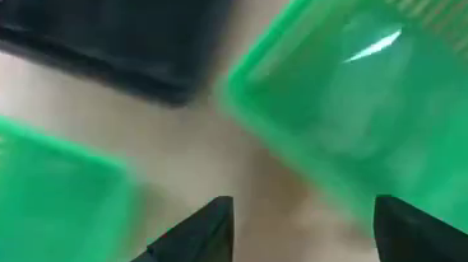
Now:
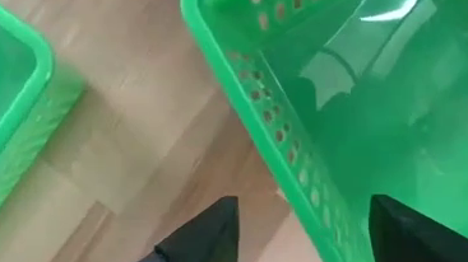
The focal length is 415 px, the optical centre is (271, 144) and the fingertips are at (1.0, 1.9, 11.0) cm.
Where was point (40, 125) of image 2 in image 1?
[123, 221]
